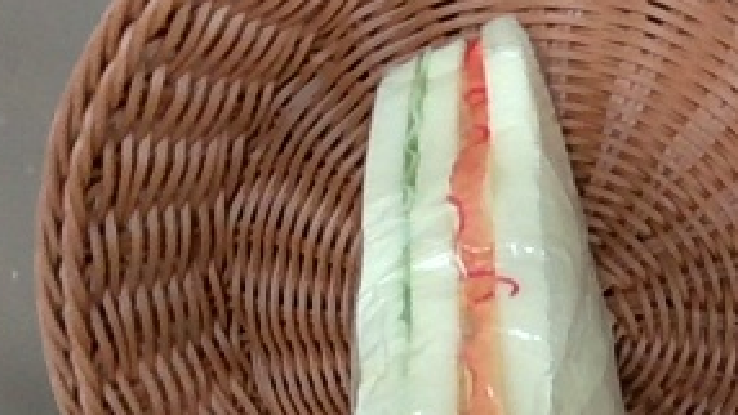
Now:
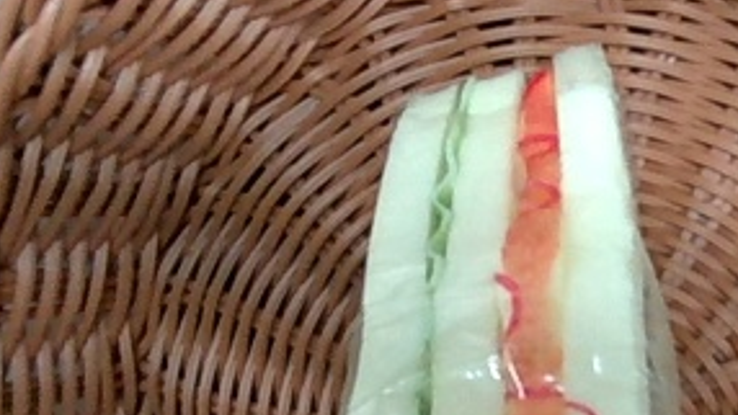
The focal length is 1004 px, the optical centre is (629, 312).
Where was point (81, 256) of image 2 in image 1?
[171, 215]
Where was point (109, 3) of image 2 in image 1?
[163, 34]
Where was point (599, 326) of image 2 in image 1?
[518, 223]
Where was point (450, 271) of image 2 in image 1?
[418, 196]
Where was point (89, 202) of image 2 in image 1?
[171, 175]
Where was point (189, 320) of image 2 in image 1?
[255, 253]
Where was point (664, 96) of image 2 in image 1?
[577, 42]
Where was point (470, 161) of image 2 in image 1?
[429, 113]
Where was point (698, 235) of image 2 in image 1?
[612, 147]
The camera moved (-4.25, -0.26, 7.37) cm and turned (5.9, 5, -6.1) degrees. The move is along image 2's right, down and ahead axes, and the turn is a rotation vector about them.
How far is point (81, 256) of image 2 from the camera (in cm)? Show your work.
Match in image 1: (171, 215)
Lens distortion: small
Corrected for the turn = (171, 215) rotated by (-5.9, -5, 6.1) degrees = (73, 262)
Parallax in x = 73 − 81 = -8 px, too small to triangulate
Depth ≈ 22.2 cm
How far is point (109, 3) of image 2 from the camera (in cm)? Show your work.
Match in image 1: (163, 34)
Lens distortion: small
Corrected for the turn = (163, 34) rotated by (-5.9, -5, 6.1) degrees = (94, 80)
Parallax in y = 80 − 3 = 77 px
Pixels from centre = 80 − 312 = -232 px
Depth = (focal length × move down − pixels from centre × move ahead) / parallax = (1004 × (-0.26) − (-232) × 7.37) / 77 = (-261.04 − (-1709.84)) / 77 = 1448.8 / 77 = 18.8 cm
